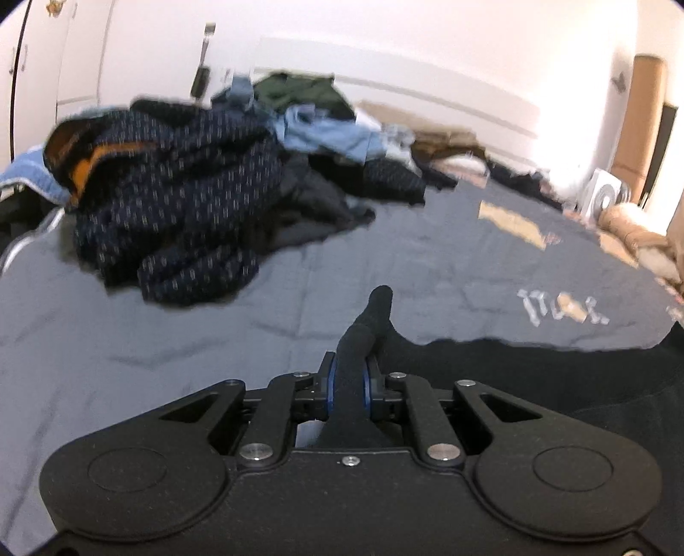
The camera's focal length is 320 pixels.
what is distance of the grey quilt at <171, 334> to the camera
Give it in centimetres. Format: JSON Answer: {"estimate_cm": 21.9}
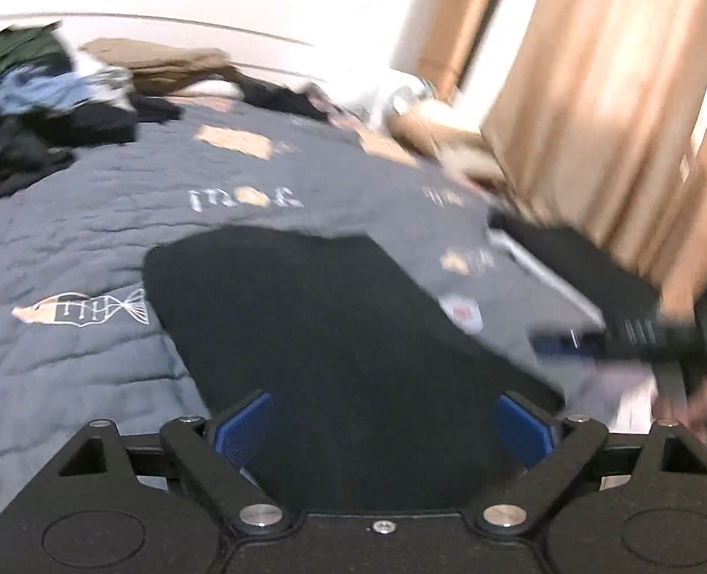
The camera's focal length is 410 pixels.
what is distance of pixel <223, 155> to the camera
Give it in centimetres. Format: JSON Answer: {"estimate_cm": 84.6}
